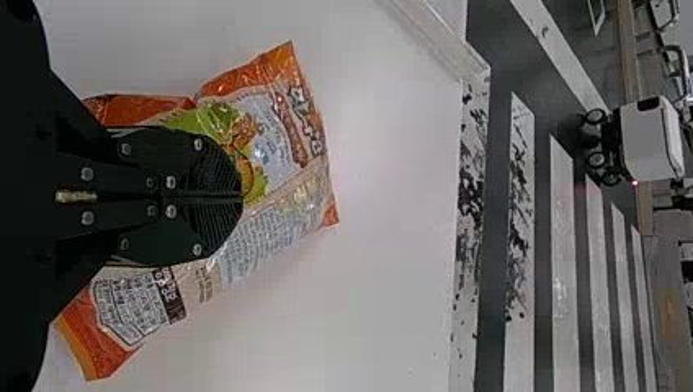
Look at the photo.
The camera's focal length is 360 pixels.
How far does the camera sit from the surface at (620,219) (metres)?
Estimated at 4.37 m.
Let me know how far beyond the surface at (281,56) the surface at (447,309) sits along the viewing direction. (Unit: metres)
The surface at (447,309) is farther by 0.20 m.
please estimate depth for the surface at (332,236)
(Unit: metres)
Close to 0.37 m.
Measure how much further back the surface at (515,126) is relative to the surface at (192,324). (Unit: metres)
Something like 2.33 m.
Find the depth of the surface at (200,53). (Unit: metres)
Close to 0.30 m.
